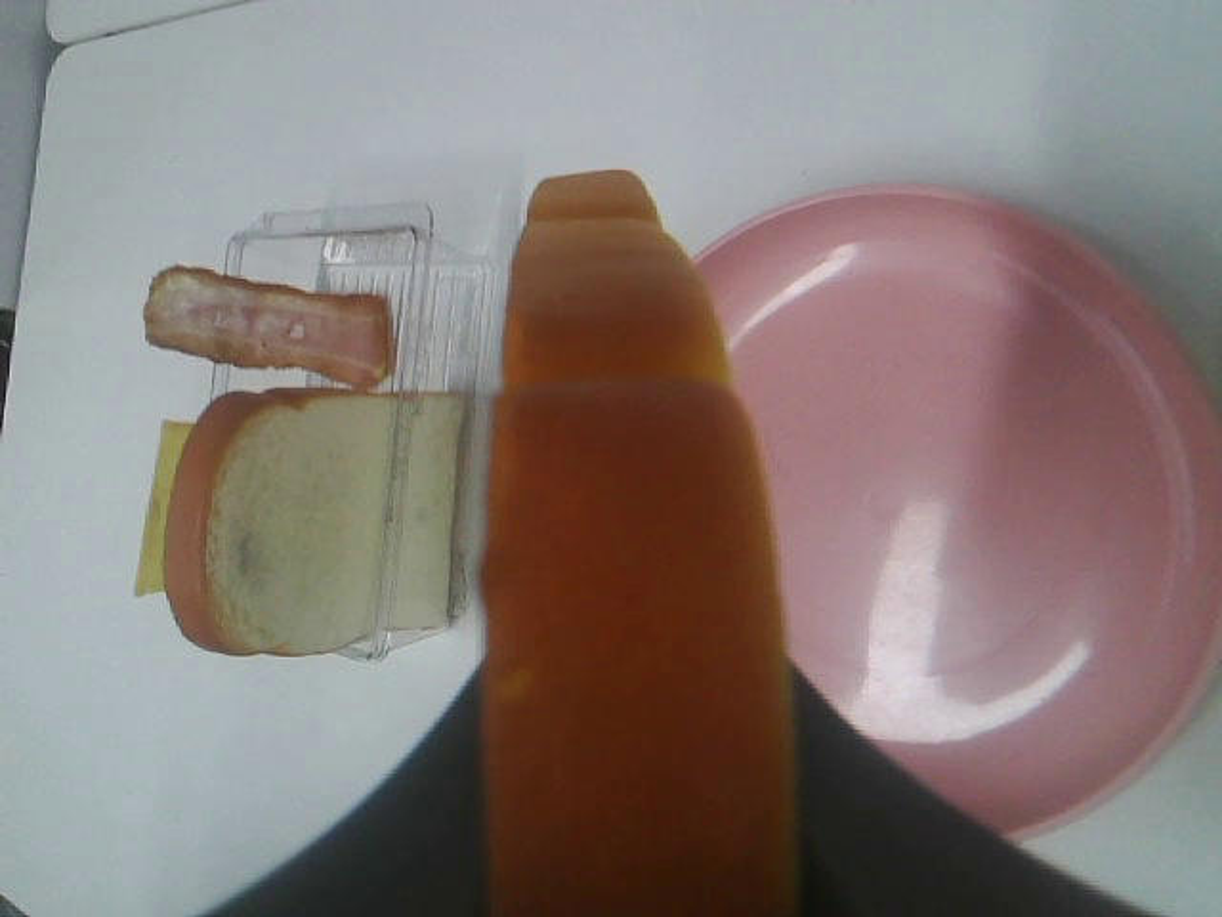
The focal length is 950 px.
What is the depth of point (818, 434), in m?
0.335
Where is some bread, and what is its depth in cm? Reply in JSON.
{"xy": [277, 501], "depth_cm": 34.1}
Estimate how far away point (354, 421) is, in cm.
37.1
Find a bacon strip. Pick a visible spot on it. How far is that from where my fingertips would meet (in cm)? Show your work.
Where the fingertips would meet: pixel (613, 673), depth: about 12.0 cm
Bacon strip: pixel (205, 314), depth: about 45.3 cm
Ahead = object depth - fingertip depth = 45.3 - 12.0 = 33.3 cm
Right of the fingertips: about -19.2 cm
Down from the fingertips: about -8.3 cm
Distance = sqrt(ahead^2 + right^2 + down^2) = sqrt(33.3^2 + (-19.2)^2 + (-8.3)^2) = 39.3 cm
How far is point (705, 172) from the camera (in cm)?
38.0
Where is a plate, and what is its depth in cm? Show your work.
Pixel: (990, 440)
Edges: (922, 188), (1070, 816)
Size in the image = sqrt((1070 - 922)^2 + (816 - 188)^2) = 645 px
True size: about 18.8 cm
Distance = focal length * true size / size in the image = 950 * 18.8 / 645 = 27.7 cm
